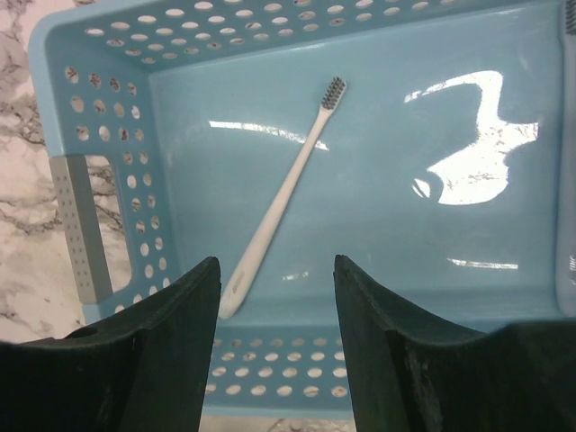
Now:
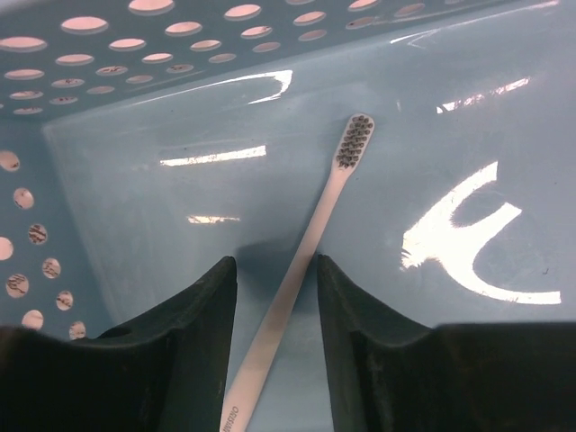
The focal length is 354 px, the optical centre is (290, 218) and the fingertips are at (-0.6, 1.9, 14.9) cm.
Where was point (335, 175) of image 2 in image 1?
[321, 113]
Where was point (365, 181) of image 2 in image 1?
[339, 121]
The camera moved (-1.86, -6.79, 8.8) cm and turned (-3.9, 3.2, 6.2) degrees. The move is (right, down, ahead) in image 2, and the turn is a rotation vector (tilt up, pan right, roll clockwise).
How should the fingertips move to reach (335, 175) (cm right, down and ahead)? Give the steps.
In image 1: (321, 113)
Lens distortion: small
With the camera's turn undone = (321, 113) rotated by (3.9, -3.2, -6.2) degrees = (289, 85)
Parallax in y = 85 - 175 = -90 px
Pixels from centre = 85 - 218 = -133 px
Depth = (focal length * move down - pixels from centre * move ahead) / parallax = (354 * (-6.79) - (-133) * 8.8) / (-90) = (-2403.66 - (-1170.4)) / (-90) = -1233.26 / (-90) = 13.7 cm
Right of the camera = (x - centre x) * depth / focal length = (335 - 290) * 13.7 / 354 = 1.7 cm
Down from the camera = (y - centre y) * depth / focal length = (175 - 218) * 13.7 / 354 = -1.7 cm
Offset = (right, down, depth) - fingertips = (1.7, -1.7, 13.7) - (-0.6, 1.9, 14.9) = (2.3, -3.6, -1.2) cm
Between the fingers? no
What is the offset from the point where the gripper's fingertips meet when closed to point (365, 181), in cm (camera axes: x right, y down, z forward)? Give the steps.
In image 1: (339, 121)
Lens distortion: small
With the camera's turn undone = (339, 121) rotated by (3.9, -3.2, -6.2) degrees = (308, 91)
Parallax in y = 91 - 181 = -90 px
Pixels from centre = 91 - 218 = -127 px
Depth = (focal length * move down - pixels from centre * move ahead) / parallax = (354 * (-6.79) - (-127) * 8.8) / (-90) = (-2403.66 - (-1117.6)) / (-90) = -1286.06 / (-90) = 14.3 cm
Right of the camera = (x - centre x) * depth / focal length = (365 - 290) * 14.3 / 354 = 3.0 cm
Down from the camera = (y - centre y) * depth / focal length = (181 - 218) * 14.3 / 354 = -1.5 cm
Offset = (right, down, depth) - fingertips = (3.0, -1.5, 14.3) - (-0.6, 1.9, 14.9) = (3.6, -3.4, -0.6) cm
Between the fingers? no
